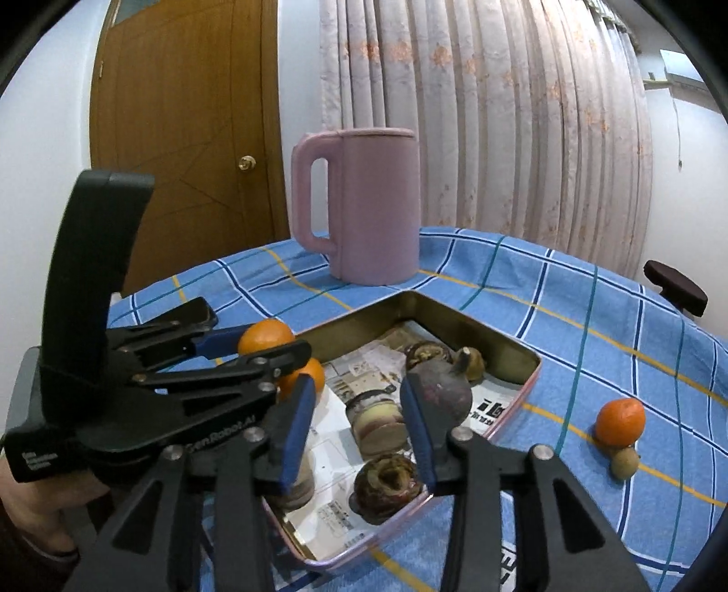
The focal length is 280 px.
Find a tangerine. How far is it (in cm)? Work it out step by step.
Pixel: (269, 334)
Edges: (238, 341), (289, 327)
Size in pixels = √((289 - 238)² + (341 - 327)²) = 53 px
Actual size ≈ 3.4 cm
Depth = focal length · actual size / size in pixels = 280 · 3.4 / 53 = 18.0 cm
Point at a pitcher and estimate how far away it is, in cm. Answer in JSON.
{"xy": [372, 243], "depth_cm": 36.0}
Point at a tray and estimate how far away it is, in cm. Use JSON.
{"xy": [514, 366], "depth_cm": 19.1}
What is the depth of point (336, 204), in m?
0.354
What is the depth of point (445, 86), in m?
0.725
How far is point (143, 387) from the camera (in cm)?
8.6
